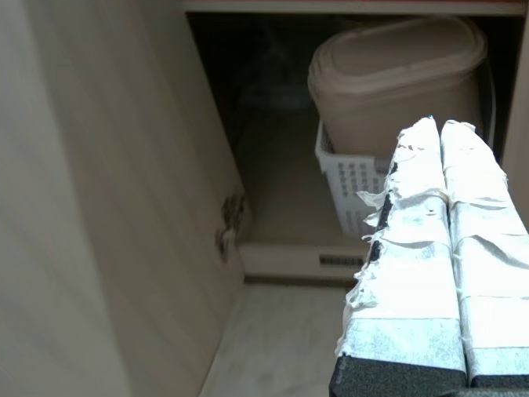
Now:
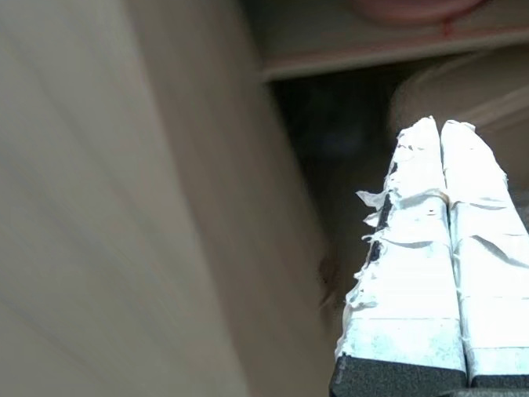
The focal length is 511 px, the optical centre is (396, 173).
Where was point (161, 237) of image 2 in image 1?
[6, 113]
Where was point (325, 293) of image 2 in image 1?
[225, 227]
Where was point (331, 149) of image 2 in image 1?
[279, 103]
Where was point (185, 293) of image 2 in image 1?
[28, 170]
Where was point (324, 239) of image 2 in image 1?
[234, 177]
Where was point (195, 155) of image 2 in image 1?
[66, 54]
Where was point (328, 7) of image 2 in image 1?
out of view
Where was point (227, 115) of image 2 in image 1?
[119, 29]
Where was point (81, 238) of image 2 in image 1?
out of view
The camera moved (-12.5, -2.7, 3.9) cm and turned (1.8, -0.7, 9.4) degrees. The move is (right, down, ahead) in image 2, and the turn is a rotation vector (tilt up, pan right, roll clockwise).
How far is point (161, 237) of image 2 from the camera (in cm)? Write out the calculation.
Same point in image 1: (6, 113)
Lens distortion: too large to triangulate
Depth: about 32.0 cm
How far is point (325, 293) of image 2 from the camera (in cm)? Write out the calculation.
Same point in image 1: (225, 227)
Lens distortion: small
Corrected for the turn = (225, 227) rotated by (-1.8, 0.7, -9.4) degrees = (244, 270)
Disparity in x = 244 - 325 = -81 px
Pixels from centre = 244 - 396 = -152 px
Depth = (focal length * move right - pixels from centre * move ahead) / disparity = (511 * (-12.5) - (-152) * 3.9) / (-81) = (-6387.5 - (-592.8)) / (-81) = -5794.7 / (-81) = 71.5 cm
